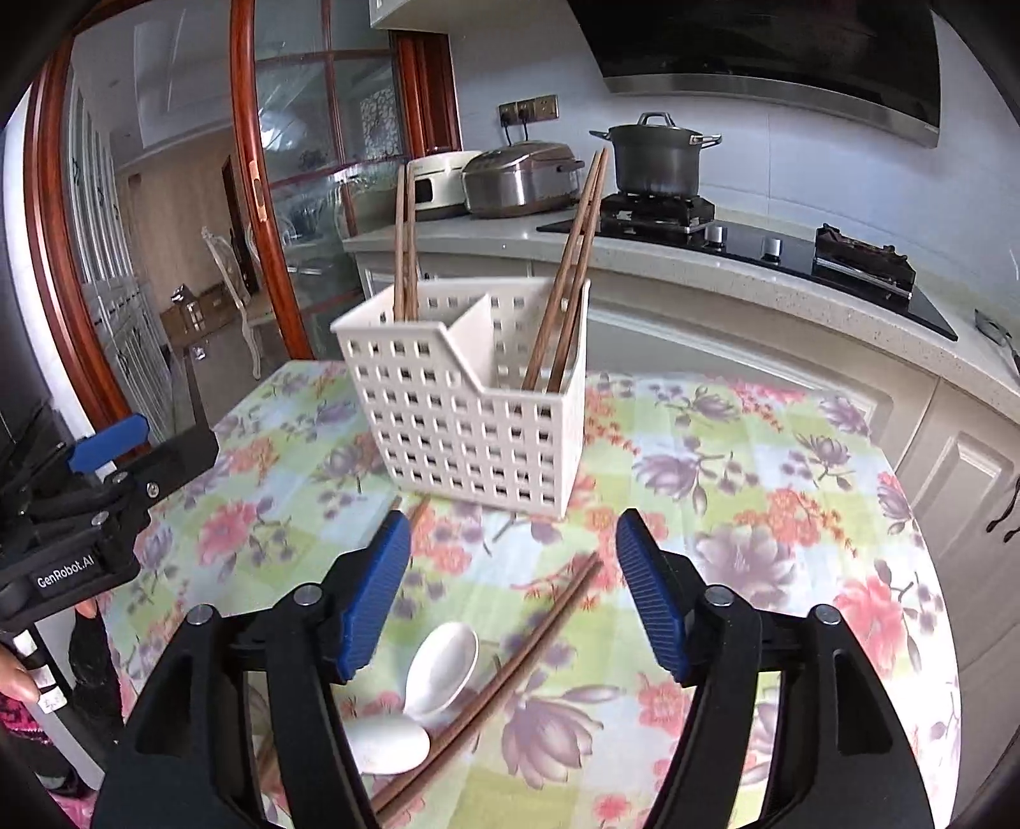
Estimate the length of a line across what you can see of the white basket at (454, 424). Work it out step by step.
Actual size ≈ 16.0 cm
Opposite edges: (452, 497), (461, 279)
Size in pixels = √((461 - 452)² + (497 - 279)²) = 218 px
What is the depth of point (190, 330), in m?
3.655
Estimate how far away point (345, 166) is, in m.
1.145
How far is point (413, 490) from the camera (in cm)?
30.5
